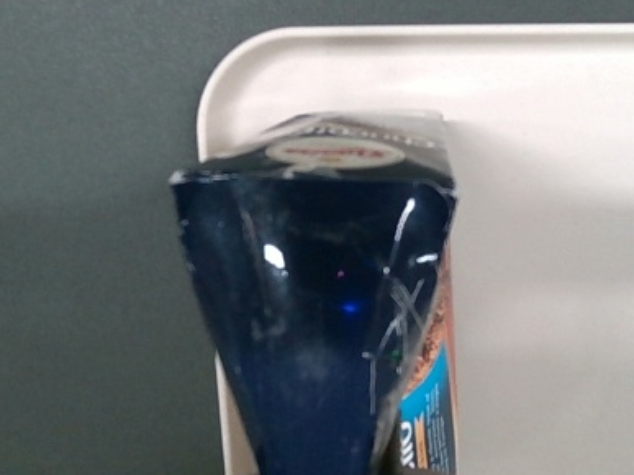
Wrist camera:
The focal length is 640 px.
Along the viewing direction, how far away is the dark blue cookie box at (317, 334) in centimetres? -> 8.9
Which object has the greater depth, the surface at (425, 202) or the surface at (289, 141)? -> surface at (289, 141)
Looking at this photo, what's the depth of the surface at (253, 330) in centimetres? -> 9.0
At what distance from the camera does the surface at (294, 456) appear in centimetres? -> 9.3
Depth to the surface at (569, 40), please. Report lengths in centimetres. -> 19.6
quick q: the surface at (262, 408) farther from cam than the surface at (493, 58)? -> nope
